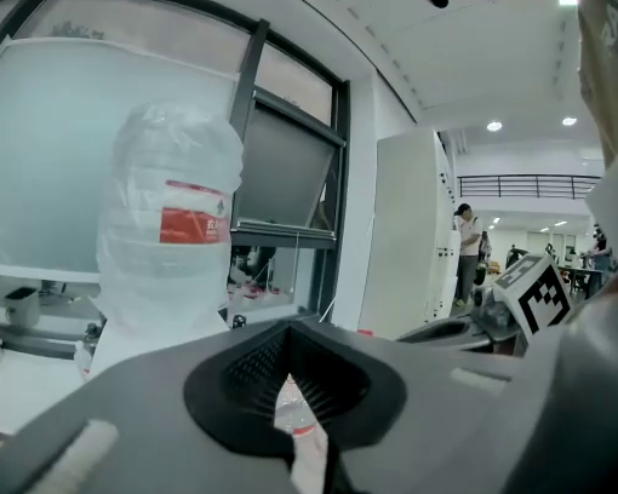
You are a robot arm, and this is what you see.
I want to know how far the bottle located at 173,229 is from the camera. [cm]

Maybe 23.5 centimetres.

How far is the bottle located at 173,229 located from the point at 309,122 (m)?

Best guess: 1.205 metres.

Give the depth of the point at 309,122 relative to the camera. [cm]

Around 109.0 centimetres.

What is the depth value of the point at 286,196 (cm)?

The depth is 115.4 centimetres.

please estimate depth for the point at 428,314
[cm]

It's 107.7 centimetres away.

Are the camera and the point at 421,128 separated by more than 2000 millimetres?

nope

